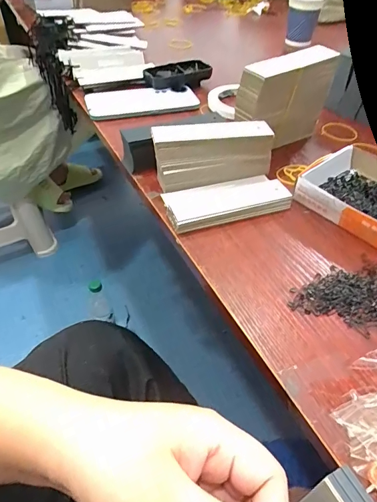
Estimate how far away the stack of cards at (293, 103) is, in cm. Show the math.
Edges: (235, 96), (327, 96)
Physical size: about 10.8 cm
Apparent size = 327 - 235 = 92 px
Focal length: about 380 px
Depth = focal length * physical size / apparent size = 380 * 10.8 / 92 = 44.6 cm
